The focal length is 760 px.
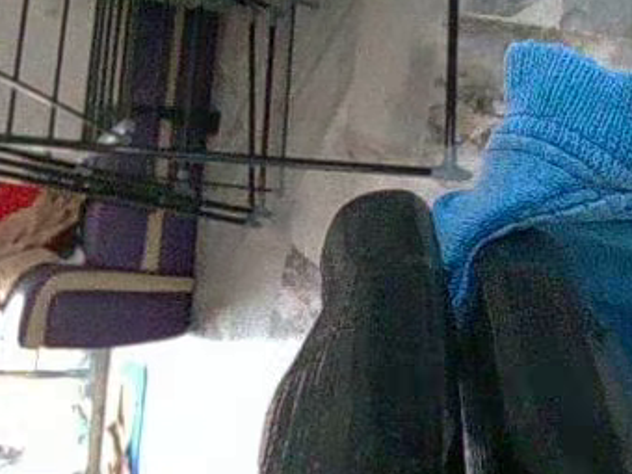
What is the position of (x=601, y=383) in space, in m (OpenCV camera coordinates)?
(0.025, 0.013, 0.064)

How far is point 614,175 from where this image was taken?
8.0cm

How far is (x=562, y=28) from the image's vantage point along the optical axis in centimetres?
103.3

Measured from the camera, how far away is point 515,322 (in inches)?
2.72

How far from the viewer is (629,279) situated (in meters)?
0.097

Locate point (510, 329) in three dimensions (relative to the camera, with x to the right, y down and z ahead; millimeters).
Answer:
(18, 9, 69)

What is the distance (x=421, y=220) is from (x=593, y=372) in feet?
0.076

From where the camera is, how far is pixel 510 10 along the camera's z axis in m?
1.138

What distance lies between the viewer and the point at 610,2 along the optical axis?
3.152 ft

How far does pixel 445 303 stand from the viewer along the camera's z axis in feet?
0.234

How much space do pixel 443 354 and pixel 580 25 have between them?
1050 millimetres

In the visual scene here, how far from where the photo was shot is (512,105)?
83 mm

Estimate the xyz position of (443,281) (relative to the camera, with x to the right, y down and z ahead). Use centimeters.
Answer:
(1.3, 0.4, 7.3)

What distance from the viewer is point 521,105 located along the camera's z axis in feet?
0.265
